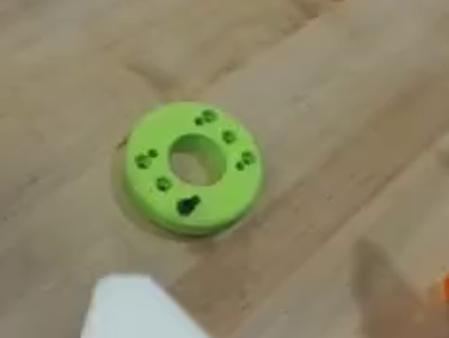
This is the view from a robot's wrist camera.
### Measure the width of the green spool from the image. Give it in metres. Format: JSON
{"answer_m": 0.09}

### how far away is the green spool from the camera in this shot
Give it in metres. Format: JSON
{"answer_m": 0.42}

